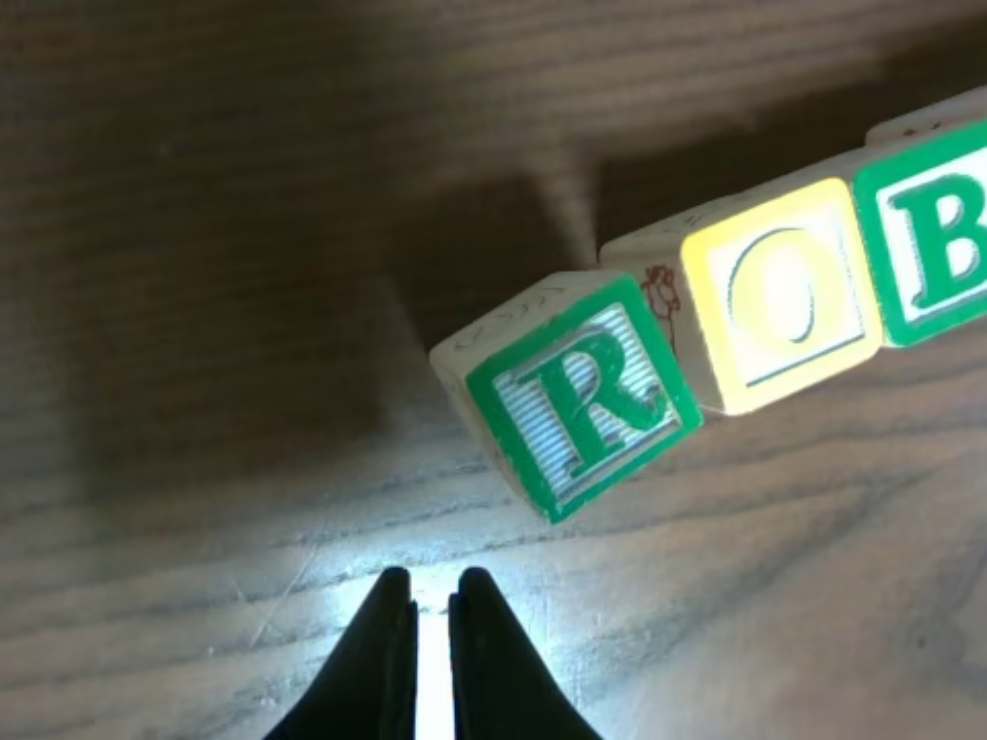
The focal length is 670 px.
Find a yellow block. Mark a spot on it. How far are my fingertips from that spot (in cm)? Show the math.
Where the fingertips would meet: at (421, 607), depth ≈ 9.5 cm
Yellow block: at (778, 274), depth ≈ 10.2 cm
Forward = object depth - fingertip depth = 10.2 - 9.5 = 0.7 cm
Right of the fingertips ≈ 5.4 cm
Down from the fingertips ≈ -4.9 cm
Total distance = sqrt(forward^2 + right^2 + down^2) = sqrt(0.7^2 + 5.4^2 + (-4.9)^2) = 7.3 cm
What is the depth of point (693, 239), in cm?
9.8
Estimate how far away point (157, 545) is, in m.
0.120
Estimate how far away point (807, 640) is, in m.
0.148
